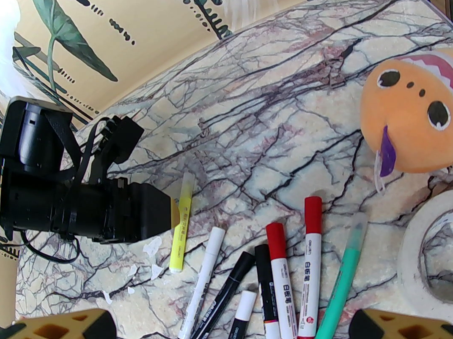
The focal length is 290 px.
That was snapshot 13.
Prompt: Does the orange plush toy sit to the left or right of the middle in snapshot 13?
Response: Right.

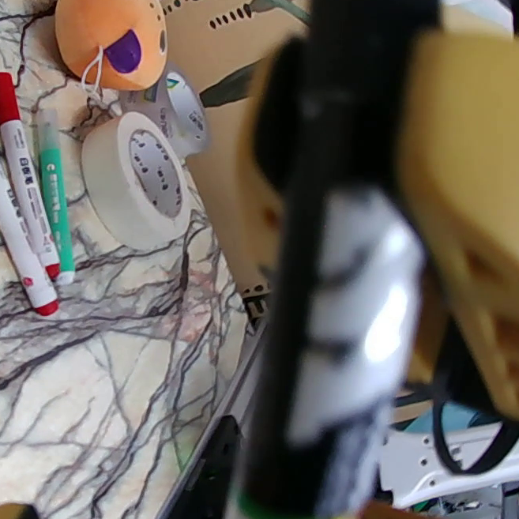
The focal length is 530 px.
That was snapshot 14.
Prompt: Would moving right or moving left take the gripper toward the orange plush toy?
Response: Left.

